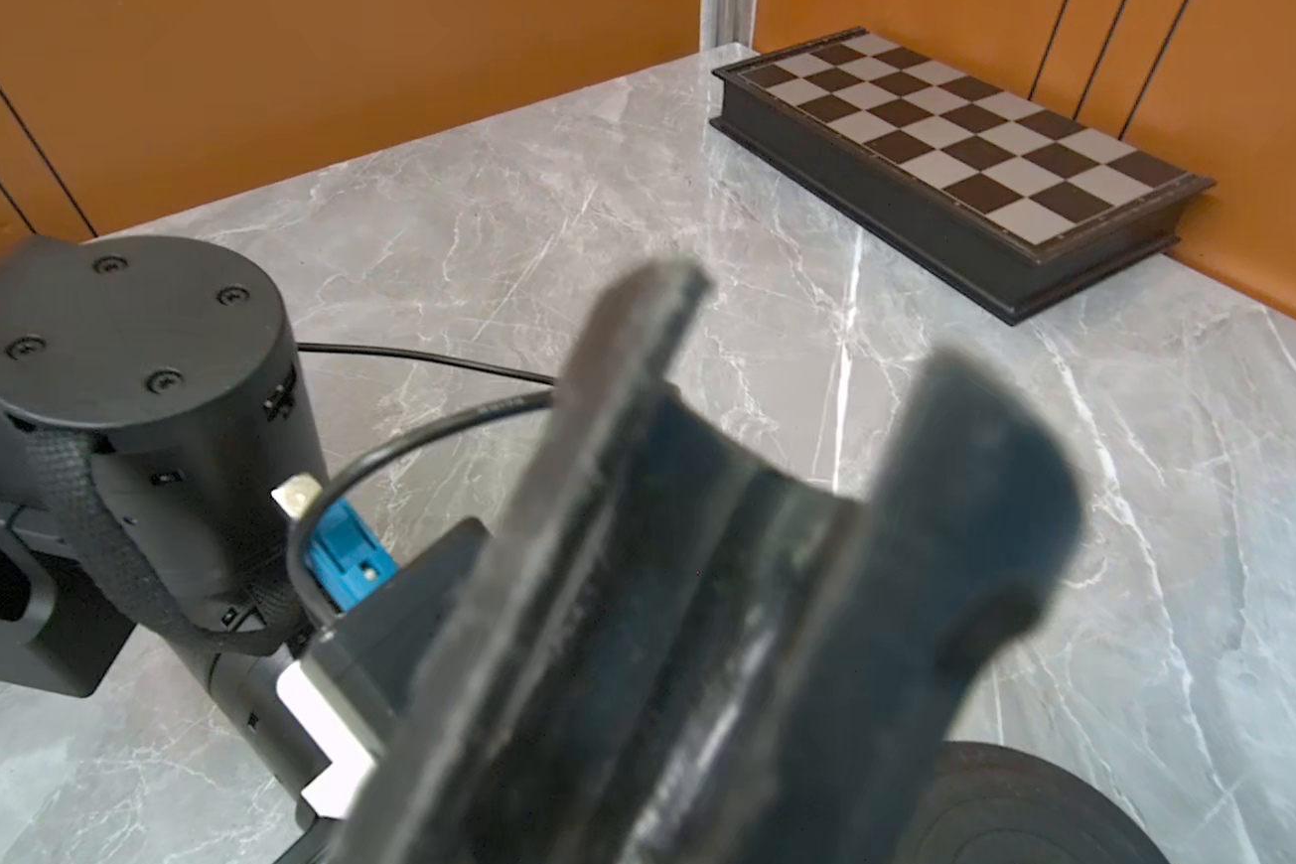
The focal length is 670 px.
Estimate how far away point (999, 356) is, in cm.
37.7
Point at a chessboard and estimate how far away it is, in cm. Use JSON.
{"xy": [1002, 192], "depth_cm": 41.0}
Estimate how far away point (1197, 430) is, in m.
0.337
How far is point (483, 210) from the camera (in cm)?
49.7
